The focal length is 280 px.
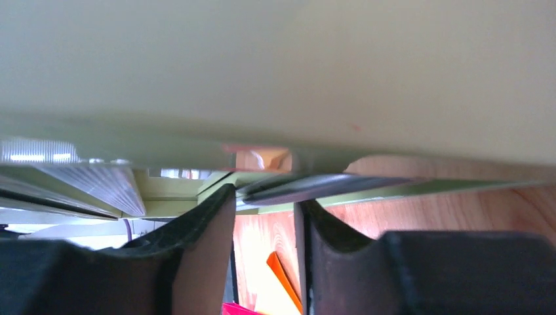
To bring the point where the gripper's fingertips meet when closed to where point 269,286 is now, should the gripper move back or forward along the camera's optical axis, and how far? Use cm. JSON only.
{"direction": "forward", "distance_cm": 12.2}

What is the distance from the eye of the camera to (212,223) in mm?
96

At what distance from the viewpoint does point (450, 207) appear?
0.397ft

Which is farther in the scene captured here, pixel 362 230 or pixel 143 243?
pixel 362 230

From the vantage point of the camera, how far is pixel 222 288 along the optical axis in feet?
0.374

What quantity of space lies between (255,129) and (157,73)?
0.018 metres

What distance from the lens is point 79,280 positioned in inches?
1.46

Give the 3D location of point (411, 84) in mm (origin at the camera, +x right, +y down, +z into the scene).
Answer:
(25, -13, 51)

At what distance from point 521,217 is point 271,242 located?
9.12 inches

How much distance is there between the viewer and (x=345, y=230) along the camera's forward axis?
84 millimetres

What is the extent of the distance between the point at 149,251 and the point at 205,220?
3.2cm

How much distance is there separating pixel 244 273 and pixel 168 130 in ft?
1.221

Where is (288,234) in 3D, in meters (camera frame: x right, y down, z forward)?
(0.012, 0.074, 0.265)

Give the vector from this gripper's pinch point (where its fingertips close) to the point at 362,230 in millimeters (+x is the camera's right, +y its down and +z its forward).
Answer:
(60, 28, 23)

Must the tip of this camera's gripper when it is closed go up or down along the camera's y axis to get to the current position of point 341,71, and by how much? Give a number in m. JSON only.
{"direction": "up", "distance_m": 0.033}

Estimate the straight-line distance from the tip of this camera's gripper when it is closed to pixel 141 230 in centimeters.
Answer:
40.4

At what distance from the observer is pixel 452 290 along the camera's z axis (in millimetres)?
30

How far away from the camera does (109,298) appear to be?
0.044 metres

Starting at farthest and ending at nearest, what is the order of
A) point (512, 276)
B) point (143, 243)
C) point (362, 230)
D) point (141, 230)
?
1. point (141, 230)
2. point (362, 230)
3. point (143, 243)
4. point (512, 276)

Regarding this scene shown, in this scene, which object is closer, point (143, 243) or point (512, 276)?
point (512, 276)

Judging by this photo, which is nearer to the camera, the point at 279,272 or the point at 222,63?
the point at 222,63

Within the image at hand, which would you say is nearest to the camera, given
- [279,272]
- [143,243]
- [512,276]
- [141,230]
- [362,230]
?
[512,276]

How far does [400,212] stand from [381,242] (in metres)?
0.125

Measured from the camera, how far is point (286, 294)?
0.245 meters

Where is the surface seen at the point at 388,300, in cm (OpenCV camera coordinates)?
(1.3, 1.6, 3.2)

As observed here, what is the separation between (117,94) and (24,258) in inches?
0.94

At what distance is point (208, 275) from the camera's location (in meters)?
0.092
